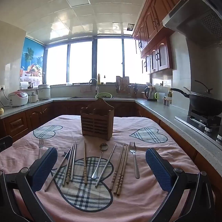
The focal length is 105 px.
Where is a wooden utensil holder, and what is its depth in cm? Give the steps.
Location: (97, 122)
Endpoints: (95, 137), (98, 98)
Size in the image = √((98 − 95)² + (137 − 98)²) = 39 px
Physical size ≈ 18.8 cm
Depth = focal length × physical size ÷ size in the image = 105 × 18.8 ÷ 39 = 50.6 cm
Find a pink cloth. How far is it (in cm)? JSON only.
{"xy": [144, 189], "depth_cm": 20.2}
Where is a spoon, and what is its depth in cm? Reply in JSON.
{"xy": [95, 173], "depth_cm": 27.5}
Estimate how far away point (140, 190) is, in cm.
20.1
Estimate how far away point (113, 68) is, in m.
2.233
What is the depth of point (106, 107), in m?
0.501
